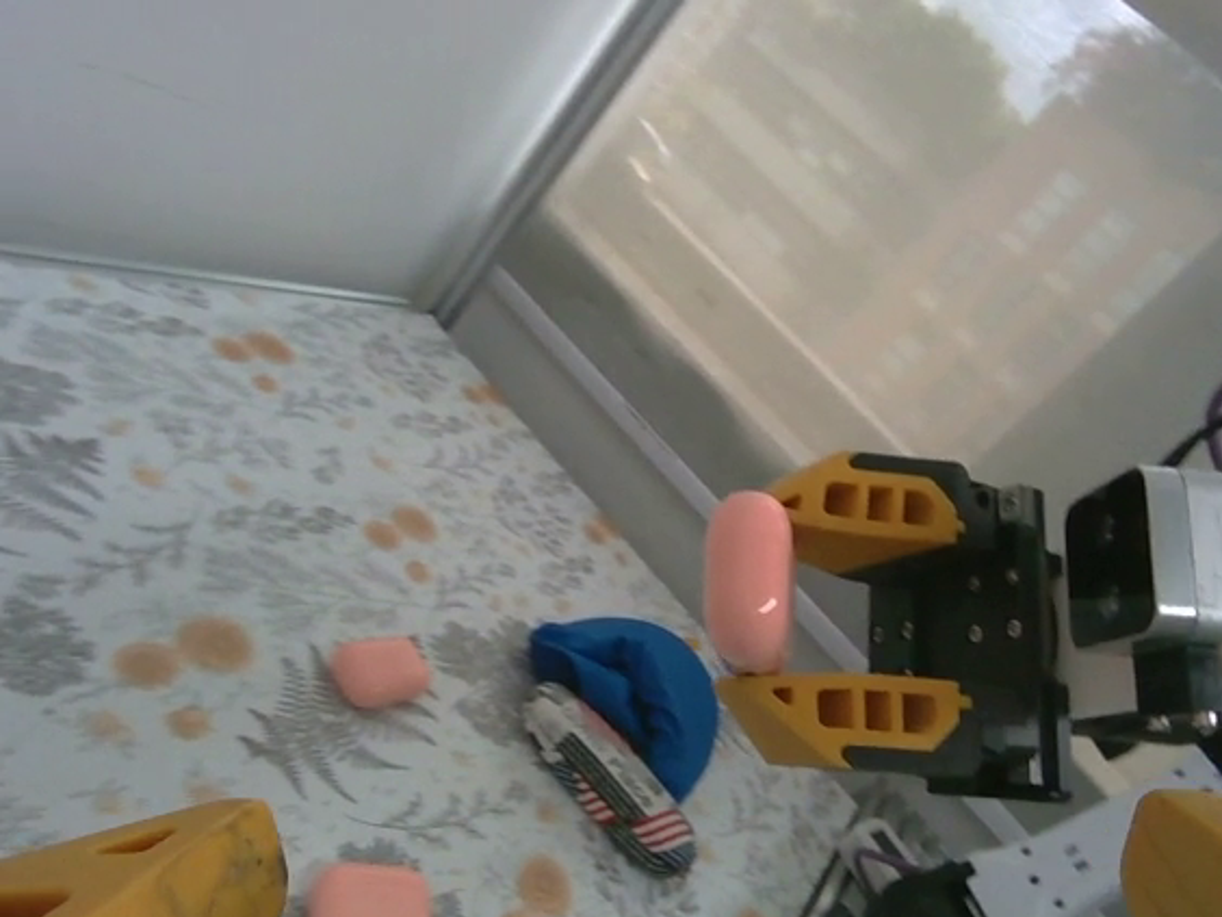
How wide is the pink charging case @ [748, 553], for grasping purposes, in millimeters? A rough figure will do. 21 millimetres
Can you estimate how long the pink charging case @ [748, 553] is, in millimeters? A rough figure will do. 45 millimetres
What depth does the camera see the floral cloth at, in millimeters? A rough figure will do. 594 millimetres
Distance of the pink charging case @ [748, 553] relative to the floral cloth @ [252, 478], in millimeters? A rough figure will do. 501 millimetres
